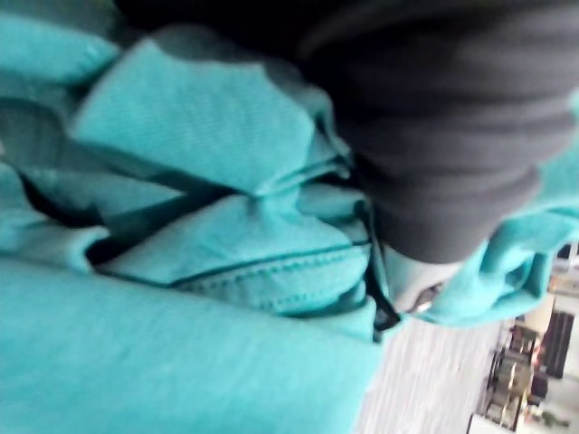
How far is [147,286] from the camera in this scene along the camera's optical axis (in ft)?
0.20

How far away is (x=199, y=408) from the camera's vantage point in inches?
2.55

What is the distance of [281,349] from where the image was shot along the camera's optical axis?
0.228ft

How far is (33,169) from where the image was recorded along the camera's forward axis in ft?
0.20

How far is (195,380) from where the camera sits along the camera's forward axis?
6.3 cm

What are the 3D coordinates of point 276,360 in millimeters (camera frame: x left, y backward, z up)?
(5, -69, -34)

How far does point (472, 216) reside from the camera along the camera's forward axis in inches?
2.49

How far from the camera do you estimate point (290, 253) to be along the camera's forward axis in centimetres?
6.9

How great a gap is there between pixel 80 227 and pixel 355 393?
0.280ft

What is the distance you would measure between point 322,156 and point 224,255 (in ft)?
0.11

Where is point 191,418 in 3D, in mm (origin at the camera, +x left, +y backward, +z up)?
(25, -64, -45)

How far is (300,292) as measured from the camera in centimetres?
6.9

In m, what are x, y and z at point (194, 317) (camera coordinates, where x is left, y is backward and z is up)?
(0.023, -0.063, -0.021)

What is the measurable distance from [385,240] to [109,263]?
69 mm

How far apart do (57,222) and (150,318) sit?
1.22 inches

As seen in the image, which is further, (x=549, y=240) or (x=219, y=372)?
(x=549, y=240)

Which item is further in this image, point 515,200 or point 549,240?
point 549,240

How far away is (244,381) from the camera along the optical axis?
0.07 m

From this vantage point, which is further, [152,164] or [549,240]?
[549,240]

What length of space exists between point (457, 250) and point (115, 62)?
88mm

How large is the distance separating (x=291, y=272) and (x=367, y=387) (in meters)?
0.05
